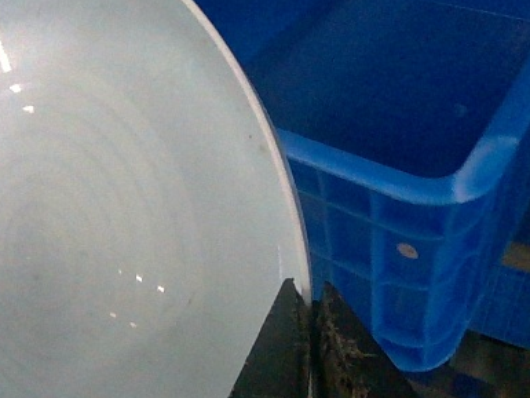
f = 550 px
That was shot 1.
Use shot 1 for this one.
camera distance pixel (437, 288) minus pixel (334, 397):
0.202 m
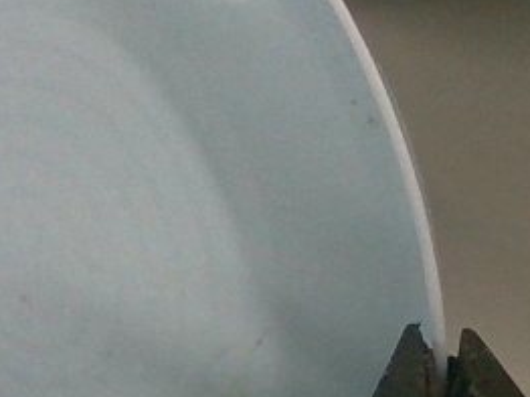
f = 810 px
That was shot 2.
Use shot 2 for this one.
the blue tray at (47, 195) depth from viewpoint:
0.151 m
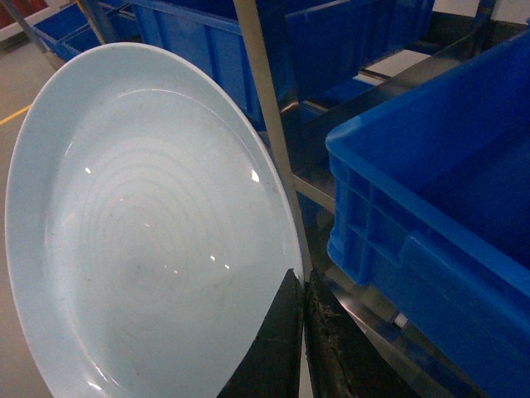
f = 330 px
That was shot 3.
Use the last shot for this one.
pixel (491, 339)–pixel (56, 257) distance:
0.277 m
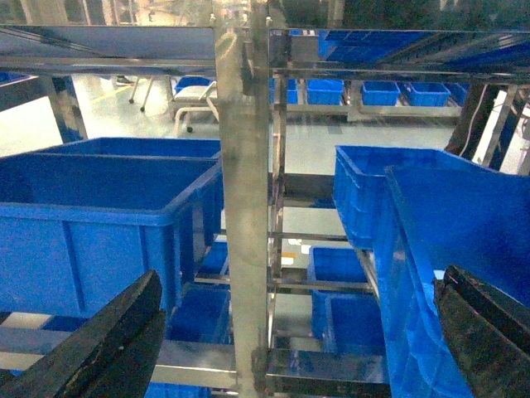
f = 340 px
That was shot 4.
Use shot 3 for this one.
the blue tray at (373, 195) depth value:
0.265 m
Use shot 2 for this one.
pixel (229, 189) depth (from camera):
0.128 m
